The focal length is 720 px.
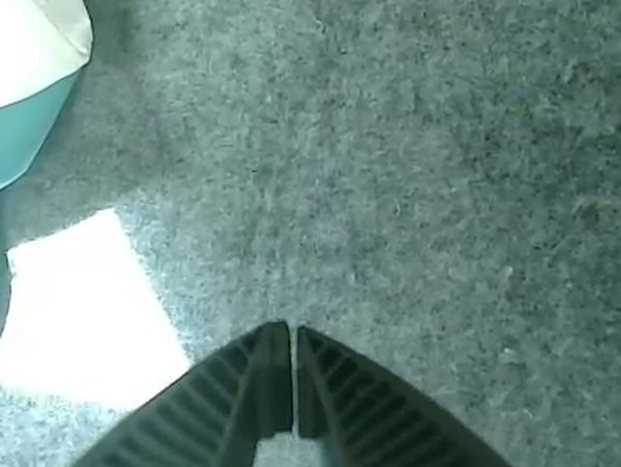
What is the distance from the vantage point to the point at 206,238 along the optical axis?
25.8 centimetres

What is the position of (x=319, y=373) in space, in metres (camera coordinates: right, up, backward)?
(0.001, -0.023, -0.120)

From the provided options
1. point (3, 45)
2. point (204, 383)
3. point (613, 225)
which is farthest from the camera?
point (613, 225)

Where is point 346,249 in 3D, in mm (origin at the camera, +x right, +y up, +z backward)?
(13, -6, -254)

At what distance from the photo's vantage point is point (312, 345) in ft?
0.435

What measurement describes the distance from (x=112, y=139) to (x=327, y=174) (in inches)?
3.07

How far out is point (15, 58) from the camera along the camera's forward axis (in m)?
0.206

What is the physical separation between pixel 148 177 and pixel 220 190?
2.6 centimetres

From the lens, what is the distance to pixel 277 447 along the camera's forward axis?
10.19 inches

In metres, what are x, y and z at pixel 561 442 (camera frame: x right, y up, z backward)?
(0.088, -0.073, -0.251)

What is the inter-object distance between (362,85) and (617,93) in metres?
0.087

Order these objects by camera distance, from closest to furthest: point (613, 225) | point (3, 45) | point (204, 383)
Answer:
point (204, 383) → point (3, 45) → point (613, 225)

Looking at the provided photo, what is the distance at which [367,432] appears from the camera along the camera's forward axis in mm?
103

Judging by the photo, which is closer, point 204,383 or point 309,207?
point 204,383

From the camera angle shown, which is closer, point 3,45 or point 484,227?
point 3,45

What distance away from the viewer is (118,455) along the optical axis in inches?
3.87

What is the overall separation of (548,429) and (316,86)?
14.5 centimetres

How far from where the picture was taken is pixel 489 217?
0.249 metres

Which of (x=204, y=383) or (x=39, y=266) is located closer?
(x=204, y=383)

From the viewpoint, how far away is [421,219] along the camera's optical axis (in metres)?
0.251

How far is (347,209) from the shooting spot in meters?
0.253

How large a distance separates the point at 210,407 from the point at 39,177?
0.590 ft

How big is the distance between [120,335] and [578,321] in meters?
0.163
